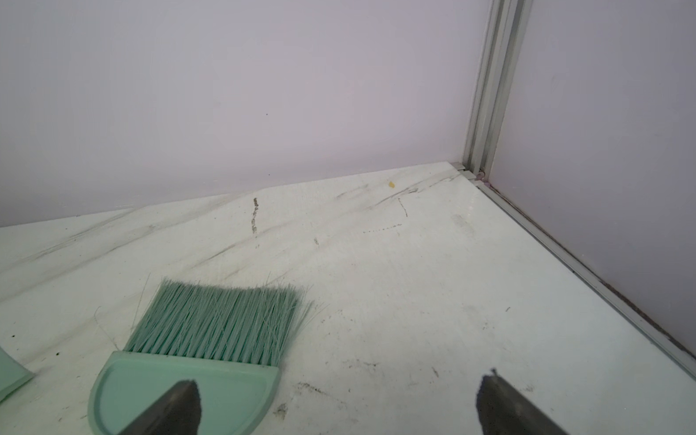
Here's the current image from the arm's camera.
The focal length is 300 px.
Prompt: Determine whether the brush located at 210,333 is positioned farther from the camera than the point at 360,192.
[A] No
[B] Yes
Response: A

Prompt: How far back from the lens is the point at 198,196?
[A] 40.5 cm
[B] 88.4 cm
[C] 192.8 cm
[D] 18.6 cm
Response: A

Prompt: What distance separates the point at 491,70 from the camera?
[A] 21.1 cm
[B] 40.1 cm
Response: B

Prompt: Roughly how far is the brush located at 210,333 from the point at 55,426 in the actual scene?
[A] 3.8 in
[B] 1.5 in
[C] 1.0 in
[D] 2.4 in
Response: A

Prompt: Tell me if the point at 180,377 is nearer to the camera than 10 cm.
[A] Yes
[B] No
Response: B

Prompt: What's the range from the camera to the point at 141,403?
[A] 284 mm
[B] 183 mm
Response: B

